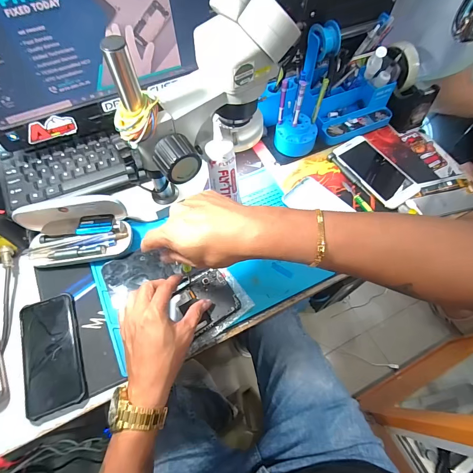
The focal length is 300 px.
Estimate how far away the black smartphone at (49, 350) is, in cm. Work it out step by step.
Opposite edges: (41, 300), (55, 412)
True span across the line of sight ≈ 15.3 cm
Span in pixels = √((55 − 41)² + (412 − 300)²) = 113 px
Distance = focal length × true span ÷ span in pixels = 300 × 15.3 ÷ 113 = 40.6 cm
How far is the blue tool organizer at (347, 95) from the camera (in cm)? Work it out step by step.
Opposite edges: (267, 127), (395, 81)
True span across the line of sight ≈ 24.7 cm
Span in pixels = √((395 − 267)² + (127 − 81)²) = 136 px
Distance = focal length × true span ÷ span in pixels = 300 × 24.7 ÷ 136 = 54.5 cm
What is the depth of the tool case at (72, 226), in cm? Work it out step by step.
Opposite edges: (15, 222), (126, 208)
True span across the line of sight ≈ 17.0 cm
Span in pixels = √((126 − 15)² + (222 − 208)²) = 112 px
Distance = focal length × true span ÷ span in pixels = 300 × 17.0 ÷ 112 = 45.5 cm
